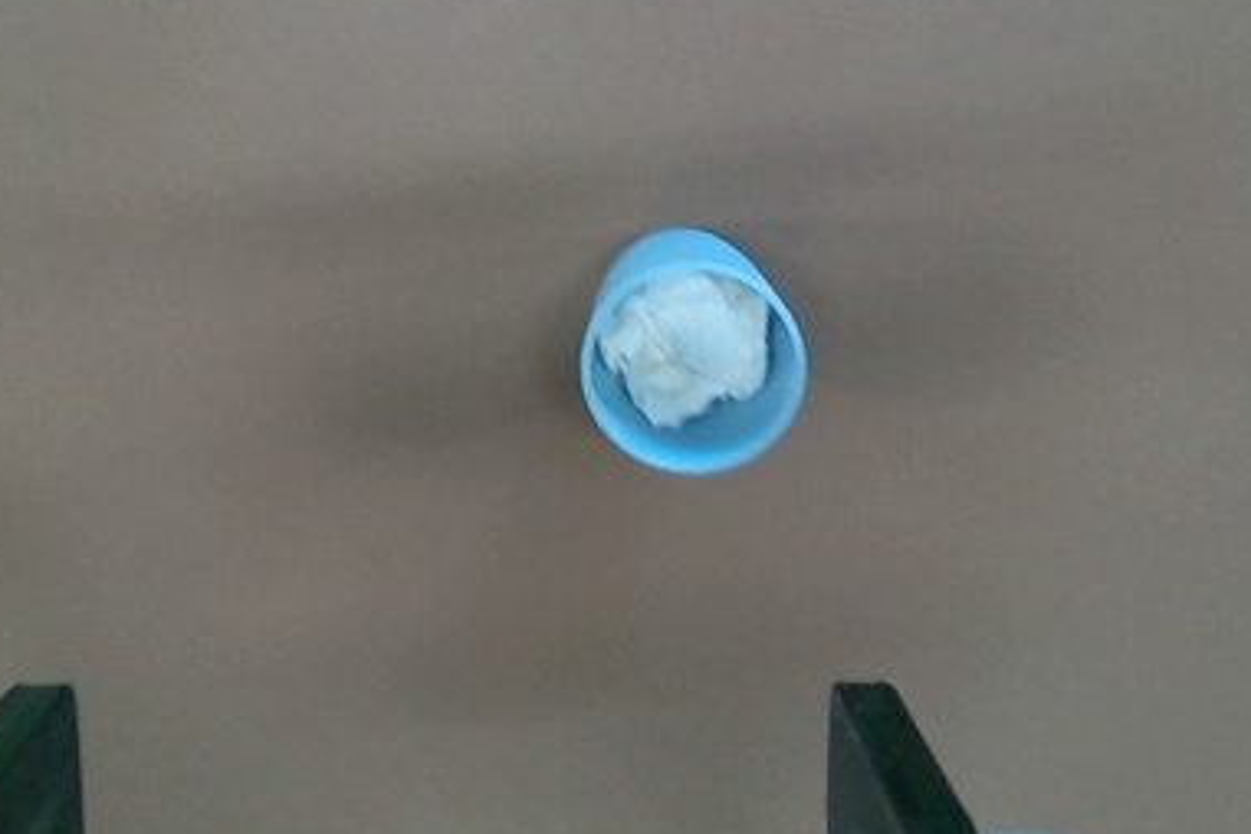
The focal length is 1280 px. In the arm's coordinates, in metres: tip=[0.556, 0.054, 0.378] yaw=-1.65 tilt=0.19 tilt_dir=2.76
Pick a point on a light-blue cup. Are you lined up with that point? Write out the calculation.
Light-blue cup: pixel (730, 431)
Going straight down, the gripper lands at: (564, 137)
Offset right in the picture ≈ 0.065 m
Offset up in the picture ≈ -0.099 m
Picture right, in the arm's axes = (cos(yaw), sin(yaw)) = (cos(-1.65), sin(-1.65)) = (-0.079, -0.997)
Picture up, in the arm's axes = (-sin(yaw), cos(yaw)) = (0.997, -0.079)
Move = offset right * picture right + offset up * picture up = 0.065 * (-0.079, -0.997) + (-0.099) * (0.997, -0.079) = (-0.104, -0.057) m
Goal = tip + move = (0.556, 0.054) + (-0.104, -0.057) = (0.452, -0.003) m
Length of the move = sqrt((-0.104)^2 + (-0.057)^2) = 0.119 m
Lined up (within 0.02 m)? 0.119 >= 0.02, so no
